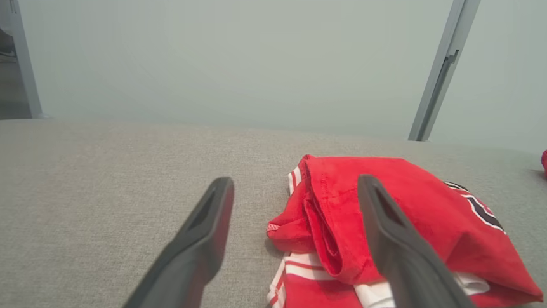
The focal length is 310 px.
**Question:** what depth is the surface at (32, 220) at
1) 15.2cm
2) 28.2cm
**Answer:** 2

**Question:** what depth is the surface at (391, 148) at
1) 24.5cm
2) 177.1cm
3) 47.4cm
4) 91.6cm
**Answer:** 3

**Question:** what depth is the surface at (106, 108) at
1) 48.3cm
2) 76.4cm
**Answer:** 2

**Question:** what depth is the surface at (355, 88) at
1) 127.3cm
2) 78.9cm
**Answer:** 2

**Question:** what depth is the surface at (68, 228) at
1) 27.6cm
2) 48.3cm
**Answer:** 1

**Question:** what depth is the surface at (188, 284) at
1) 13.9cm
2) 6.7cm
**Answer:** 2

